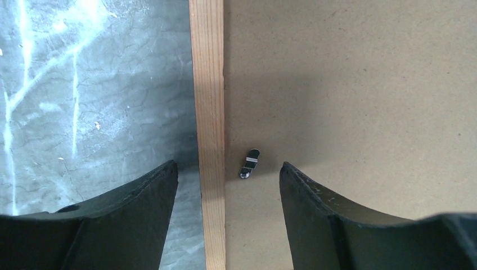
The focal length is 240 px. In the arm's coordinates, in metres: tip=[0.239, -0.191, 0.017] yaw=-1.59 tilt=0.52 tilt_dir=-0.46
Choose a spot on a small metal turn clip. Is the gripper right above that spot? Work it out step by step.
Small metal turn clip: at (253, 153)
Going straight down, the gripper lands at: (227, 163)
Offset right in the image ≈ 0.017 m
Offset up in the image ≈ 0.005 m
Image right, in the arm's axes = (cos(yaw), sin(yaw)) = (cos(-1.59), sin(-1.59)) = (-0.019, -1.000)
Image up, in the arm's axes = (-sin(yaw), cos(yaw)) = (1.000, -0.019)
Move = offset right · image right + offset up · image up = 0.017 · (-0.019, -1.000) + 0.005 · (1.000, -0.019) = (0.005, -0.017) m
Target = tip + move = (0.239, -0.191) + (0.005, -0.017) = (0.244, -0.208) m
Length of the move = √(0.005² + (-0.017)²) = 0.018 m
Lined up (within 0.02 m)? 0.018 < 0.02, so yes
